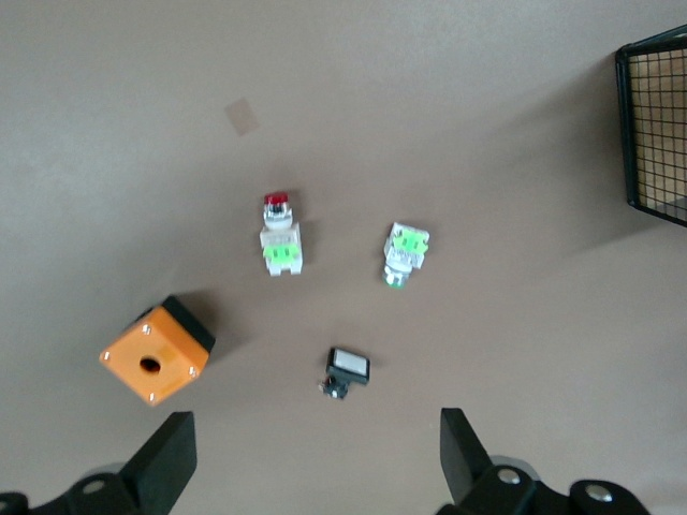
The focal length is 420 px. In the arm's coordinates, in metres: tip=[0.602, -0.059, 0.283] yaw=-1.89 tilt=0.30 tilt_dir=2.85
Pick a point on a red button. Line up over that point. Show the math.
Red button: pixel (280, 239)
Where the gripper would land: (333, 215)
Error right in the image ≈ -0.053 m
Error up in the image ≈ -0.016 m
Image right, in the arm's axes = (cos(yaw), sin(yaw)) = (cos(-1.89), sin(-1.89)) = (-0.314, -0.949)
Image up, in the arm's axes = (-sin(yaw), cos(yaw)) = (0.949, -0.314)
Move = error right · image right + error up · image up = -0.053 · (-0.314, -0.949) + (-0.016) · (0.949, -0.314) = (0.001, 0.055) m
Target = tip + move = (0.602, -0.059) + (0.001, 0.055) = (0.603, -0.004) m
Distance to move = √(0.001² + 0.055²) = 0.055 m
Lined up already (within 0.02 m)? 0.055 ≥ 0.02, so no
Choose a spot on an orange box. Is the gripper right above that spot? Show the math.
Orange box: pixel (157, 349)
Where the gripper would land: (333, 215)
Error right in the image ≈ -0.181 m
Error up in the image ≈ -0.119 m
Image right, in the arm's axes = (cos(yaw), sin(yaw)) = (cos(-1.89), sin(-1.89)) = (-0.314, -0.949)
Image up, in the arm's axes = (-sin(yaw), cos(yaw)) = (0.949, -0.314)
Move = error right · image right + error up · image up = -0.181 · (-0.314, -0.949) + (-0.119) · (0.949, -0.314) = (-0.056, 0.209) m
Target = tip + move = (0.602, -0.059) + (-0.056, 0.209) = (0.546, 0.150) m
Distance to move = √((-0.056)² + 0.209²) = 0.216 m
Lined up (within 0.02 m)? 0.216 ≥ 0.02, so no
